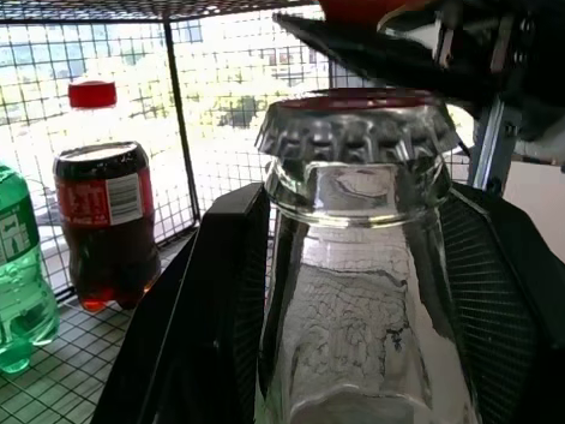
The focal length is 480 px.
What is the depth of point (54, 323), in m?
0.305
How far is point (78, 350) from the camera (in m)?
0.302
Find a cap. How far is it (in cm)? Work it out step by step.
Pixel: (340, 125)
Endpoints: (263, 126), (450, 126)
Size in pixels = 450 - 263 = 187 px
Real size ≈ 3.0 cm
Depth = focal length * real size / size in pixels = 480 * 3.0 / 187 = 7.7 cm
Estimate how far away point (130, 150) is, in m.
0.324
